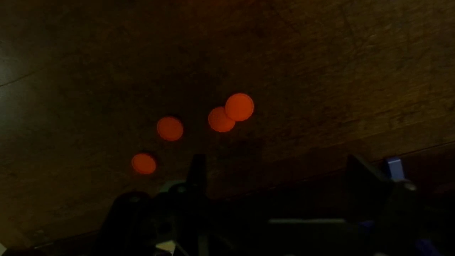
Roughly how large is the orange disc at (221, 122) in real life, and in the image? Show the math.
True size ≈ 3.2 cm
Edge pixels: (211, 110), (228, 130)
Size in the image = √((228 - 211)² + (130 - 110)²) = 26 px
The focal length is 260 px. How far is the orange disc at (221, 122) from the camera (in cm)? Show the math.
Distance = focal length × true size / size in the image = 260 × 3.2 / 26 = 32.0 cm
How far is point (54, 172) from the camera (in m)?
0.372
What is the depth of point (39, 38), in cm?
27.3
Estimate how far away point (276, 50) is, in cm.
25.9
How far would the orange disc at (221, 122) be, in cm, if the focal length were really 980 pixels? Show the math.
Distance = focal length × true size / size in the image = 980 × 3.2 / 26 = 120.6 cm
